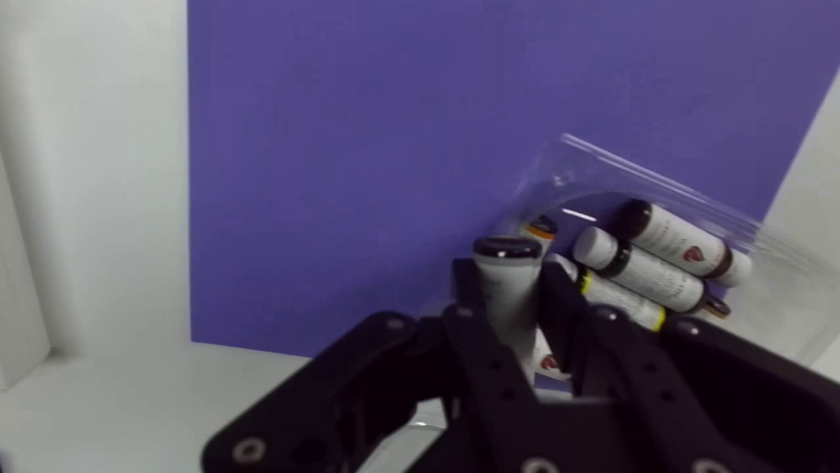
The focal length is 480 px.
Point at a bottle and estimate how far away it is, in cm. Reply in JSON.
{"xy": [646, 225], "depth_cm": 26.1}
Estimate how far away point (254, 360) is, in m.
0.323
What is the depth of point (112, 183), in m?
0.270
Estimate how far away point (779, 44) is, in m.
0.242
